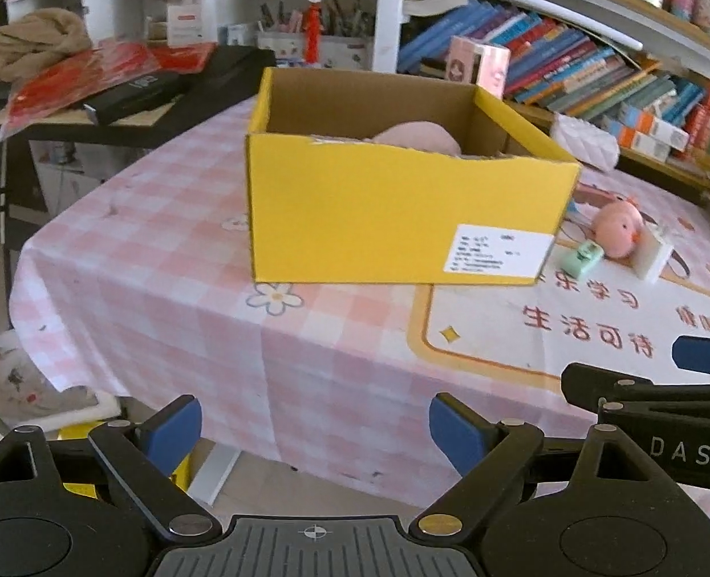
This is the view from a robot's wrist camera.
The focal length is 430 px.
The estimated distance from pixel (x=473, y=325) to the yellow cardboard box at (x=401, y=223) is 90 mm.
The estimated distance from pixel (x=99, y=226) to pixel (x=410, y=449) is 339 mm.
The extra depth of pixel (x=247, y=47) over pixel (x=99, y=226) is 390 mm.
